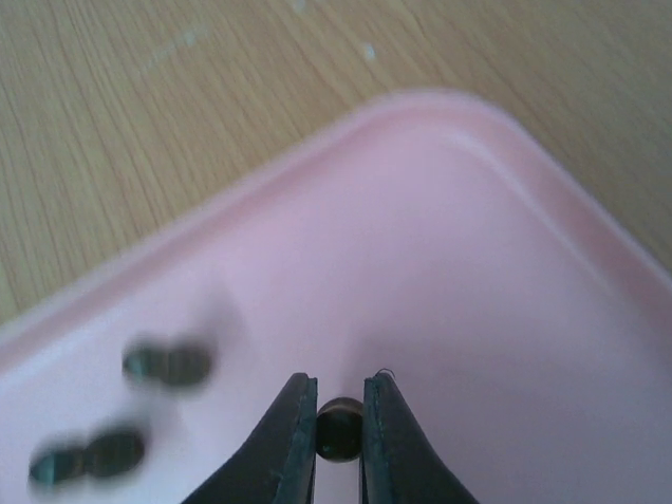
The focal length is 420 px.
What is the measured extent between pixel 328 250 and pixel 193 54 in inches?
4.08

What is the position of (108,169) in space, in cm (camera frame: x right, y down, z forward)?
(-8.4, -3.0, 15.2)

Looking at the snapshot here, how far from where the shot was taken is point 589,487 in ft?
0.32

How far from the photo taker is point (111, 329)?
0.419 feet

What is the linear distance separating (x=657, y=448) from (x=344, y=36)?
0.528 feet

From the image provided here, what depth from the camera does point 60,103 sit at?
0.548 feet

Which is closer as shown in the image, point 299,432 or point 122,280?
point 299,432

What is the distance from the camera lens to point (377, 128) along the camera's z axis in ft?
0.43

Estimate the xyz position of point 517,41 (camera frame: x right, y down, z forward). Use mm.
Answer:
(64, -75, 145)

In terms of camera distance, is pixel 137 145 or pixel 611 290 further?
pixel 137 145

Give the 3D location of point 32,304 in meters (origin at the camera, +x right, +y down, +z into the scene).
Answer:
(-0.102, 0.018, 0.138)

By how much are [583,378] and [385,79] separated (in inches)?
4.47

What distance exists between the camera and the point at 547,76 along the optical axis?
13.9cm

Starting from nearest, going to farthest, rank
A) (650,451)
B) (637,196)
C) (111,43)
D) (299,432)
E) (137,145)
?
1. (299,432)
2. (650,451)
3. (637,196)
4. (137,145)
5. (111,43)

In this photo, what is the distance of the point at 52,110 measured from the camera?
0.17m

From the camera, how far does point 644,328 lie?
0.353 ft

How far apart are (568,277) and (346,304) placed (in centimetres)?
6.3

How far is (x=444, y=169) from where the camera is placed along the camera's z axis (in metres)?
0.13

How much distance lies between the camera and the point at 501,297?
116 millimetres

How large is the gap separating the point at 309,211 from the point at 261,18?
0.09 meters

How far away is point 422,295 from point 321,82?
8.7cm

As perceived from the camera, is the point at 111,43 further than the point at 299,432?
Yes

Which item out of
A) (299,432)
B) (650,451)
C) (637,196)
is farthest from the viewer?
(637,196)
